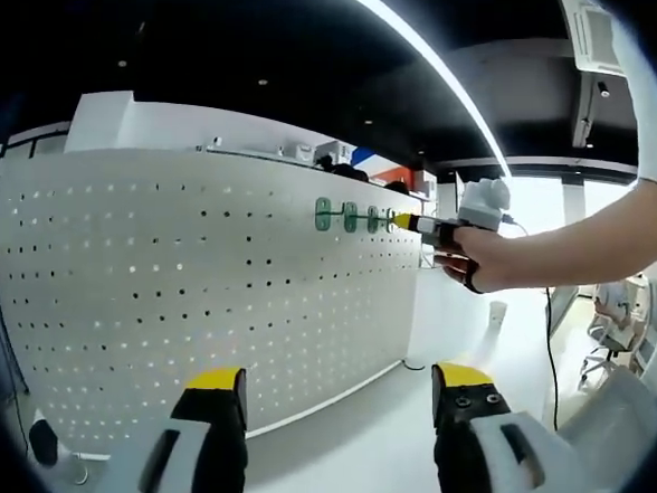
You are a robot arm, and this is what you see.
Q1. which one closer to camera, the spot at (x=392, y=390) or the white pegboard mounting plate @ (x=199, y=287)? Reply in plain English.
A1. The white pegboard mounting plate @ (x=199, y=287) is closer.

Q2. Quick check: how far is the white pegboard mounting plate @ (x=199, y=287) from the white table @ (x=355, y=455)? Measure in mm. Reply in plain English.
A2. They're about 293 mm apart.

Q3. Estimate how far the spot at (x=418, y=84) lies from the spot at (x=358, y=415) in the physical scene. Measure in mm. Reply in plain English.
A3. Around 3096 mm.

Q4. Report the depth value at the white table @ (x=355, y=455). Measure in mm. Reply in plain English.
A4. Its depth is about 225 mm.

Q5. The spot at (x=418, y=84) and the spot at (x=264, y=414): which of them is farther from the lens? Reply in plain English.
A5. Looks like the spot at (x=418, y=84).

